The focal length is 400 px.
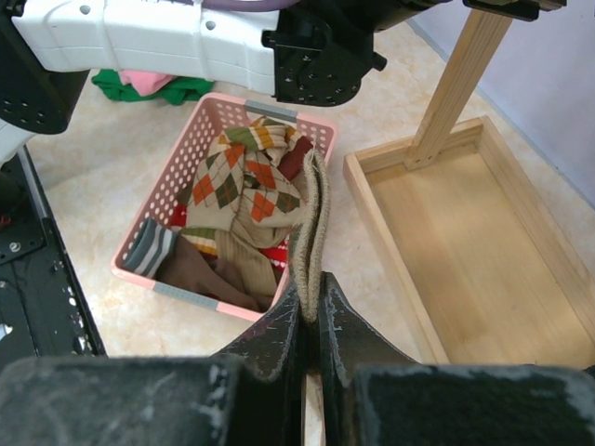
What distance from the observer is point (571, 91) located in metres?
0.554

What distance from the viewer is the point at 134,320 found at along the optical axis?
550 millimetres

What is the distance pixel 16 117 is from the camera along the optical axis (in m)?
0.357

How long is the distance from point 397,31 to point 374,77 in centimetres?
12.9

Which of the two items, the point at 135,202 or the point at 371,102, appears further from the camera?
the point at 371,102

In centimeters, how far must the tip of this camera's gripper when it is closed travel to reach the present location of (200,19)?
21.5

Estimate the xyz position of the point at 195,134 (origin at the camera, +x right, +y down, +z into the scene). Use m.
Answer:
(-0.146, -0.128, 0.595)

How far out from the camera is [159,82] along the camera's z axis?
0.662 metres

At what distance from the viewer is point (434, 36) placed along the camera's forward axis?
2.443 ft

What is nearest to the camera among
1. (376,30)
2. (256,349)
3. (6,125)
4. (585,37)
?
(256,349)

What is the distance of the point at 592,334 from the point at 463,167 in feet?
0.954

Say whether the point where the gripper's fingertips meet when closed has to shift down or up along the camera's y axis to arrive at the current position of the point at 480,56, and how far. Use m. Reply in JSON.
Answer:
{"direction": "up", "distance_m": 0.204}

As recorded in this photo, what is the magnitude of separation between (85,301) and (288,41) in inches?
18.86

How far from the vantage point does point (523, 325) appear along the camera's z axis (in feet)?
1.673

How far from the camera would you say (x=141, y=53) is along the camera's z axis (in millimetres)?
300

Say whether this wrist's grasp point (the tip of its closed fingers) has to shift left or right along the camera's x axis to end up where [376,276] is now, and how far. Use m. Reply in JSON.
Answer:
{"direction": "right", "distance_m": 0.104}

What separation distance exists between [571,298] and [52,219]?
29.56 inches

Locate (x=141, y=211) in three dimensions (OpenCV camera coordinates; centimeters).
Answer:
(-19.6, -1.5, 52.3)

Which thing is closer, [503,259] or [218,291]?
[218,291]

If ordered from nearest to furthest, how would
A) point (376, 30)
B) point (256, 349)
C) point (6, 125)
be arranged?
1. point (256, 349)
2. point (376, 30)
3. point (6, 125)

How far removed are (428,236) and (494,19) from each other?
29.1cm

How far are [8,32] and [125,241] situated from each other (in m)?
0.269

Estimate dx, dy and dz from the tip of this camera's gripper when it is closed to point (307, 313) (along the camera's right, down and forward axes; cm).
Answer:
(-0.4, 0.2, -4.4)

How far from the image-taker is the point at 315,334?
4.14 inches

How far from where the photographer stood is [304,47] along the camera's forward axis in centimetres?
26.7

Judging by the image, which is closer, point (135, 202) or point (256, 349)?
point (256, 349)

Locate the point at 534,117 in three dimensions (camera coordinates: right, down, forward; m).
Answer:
(0.390, -0.174, 0.631)
